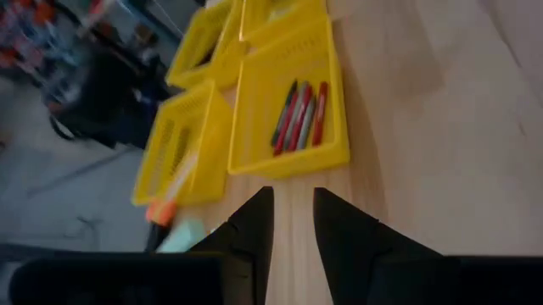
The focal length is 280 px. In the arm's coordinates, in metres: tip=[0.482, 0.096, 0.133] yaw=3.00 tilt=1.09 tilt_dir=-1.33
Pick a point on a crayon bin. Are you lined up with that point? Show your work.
Crayon bin: at (299, 58)
Where the gripper would land if lowered vertically: (396, 268)
Error right in the picture ≈ -0.038 m
Error up in the picture ≈ 0.224 m
Picture right, in the arm's axes = (cos(yaw), sin(yaw)) = (cos(3.00), sin(3.00)) = (-0.990, 0.141)
Picture up, in the arm's axes = (-sin(yaw), cos(yaw)) = (-0.141, -0.990)
Move = error right · picture right + error up · picture up = -0.038 · (-0.990, 0.141) + 0.224 · (-0.141, -0.990) = (0.006, -0.227) m
Goal = tip + move = (0.482, 0.096) + (0.006, -0.227) = (0.488, -0.131) m
Length of the move = √(0.006² + (-0.227)²) = 0.227 m
Lined up (within 0.02 m)? 0.227 ≥ 0.02, so no
